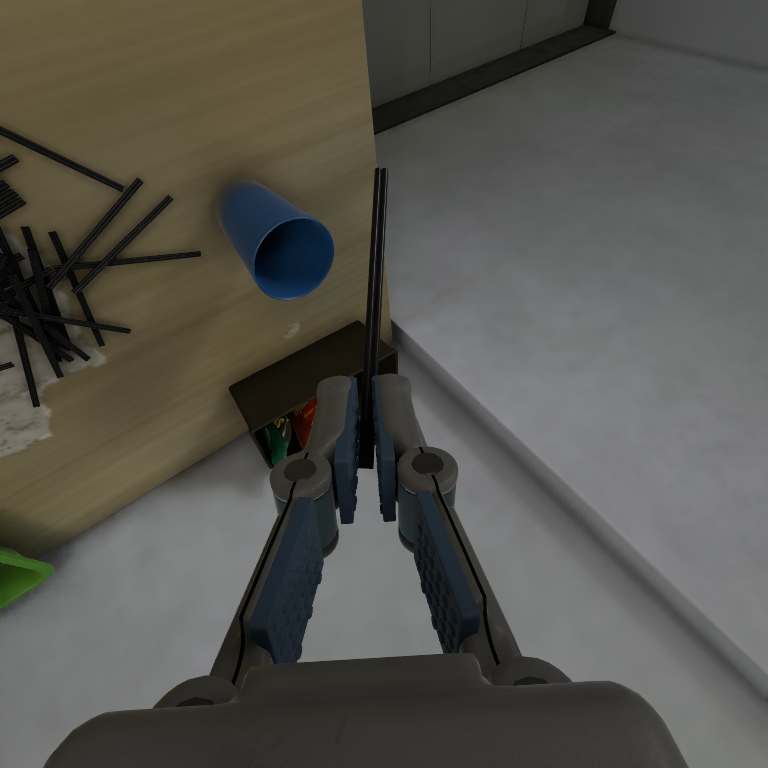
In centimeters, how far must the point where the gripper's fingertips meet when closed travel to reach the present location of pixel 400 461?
3.5

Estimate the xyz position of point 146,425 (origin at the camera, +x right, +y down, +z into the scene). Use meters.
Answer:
(-0.317, 0.055, 0.546)

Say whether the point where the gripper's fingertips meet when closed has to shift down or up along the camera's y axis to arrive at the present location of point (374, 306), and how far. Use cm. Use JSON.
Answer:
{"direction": "up", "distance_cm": 4.5}

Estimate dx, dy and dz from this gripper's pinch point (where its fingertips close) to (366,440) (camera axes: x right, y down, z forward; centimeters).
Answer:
(0.0, 0.6, 1.6)

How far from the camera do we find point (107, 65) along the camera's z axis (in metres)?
0.304

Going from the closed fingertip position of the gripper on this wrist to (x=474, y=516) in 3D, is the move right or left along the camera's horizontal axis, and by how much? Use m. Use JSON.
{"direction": "right", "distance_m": 0.133}

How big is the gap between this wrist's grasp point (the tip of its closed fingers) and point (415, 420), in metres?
0.022

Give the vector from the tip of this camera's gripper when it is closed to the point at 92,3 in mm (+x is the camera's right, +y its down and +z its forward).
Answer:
(-194, -276, 145)

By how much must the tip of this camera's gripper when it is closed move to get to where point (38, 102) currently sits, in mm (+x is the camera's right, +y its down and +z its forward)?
(-244, -218, 160)

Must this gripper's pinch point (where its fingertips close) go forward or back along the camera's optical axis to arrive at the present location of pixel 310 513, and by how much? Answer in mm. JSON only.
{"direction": "back", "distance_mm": 44}

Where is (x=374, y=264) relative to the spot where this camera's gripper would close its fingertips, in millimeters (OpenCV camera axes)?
(2, -63, 31)

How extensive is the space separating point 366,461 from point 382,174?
0.398ft

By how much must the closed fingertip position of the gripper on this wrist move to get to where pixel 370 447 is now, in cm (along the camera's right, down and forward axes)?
(0.1, 0.9, 1.4)

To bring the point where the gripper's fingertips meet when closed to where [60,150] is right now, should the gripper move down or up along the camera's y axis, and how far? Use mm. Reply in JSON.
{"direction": "up", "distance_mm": 197}

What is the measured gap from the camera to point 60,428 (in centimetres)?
47.4

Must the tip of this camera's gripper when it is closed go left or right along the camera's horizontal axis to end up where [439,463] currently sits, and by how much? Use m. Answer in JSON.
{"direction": "right", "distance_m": 0.020}

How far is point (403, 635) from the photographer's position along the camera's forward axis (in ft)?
1.642

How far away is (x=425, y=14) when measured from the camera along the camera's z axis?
1153 millimetres
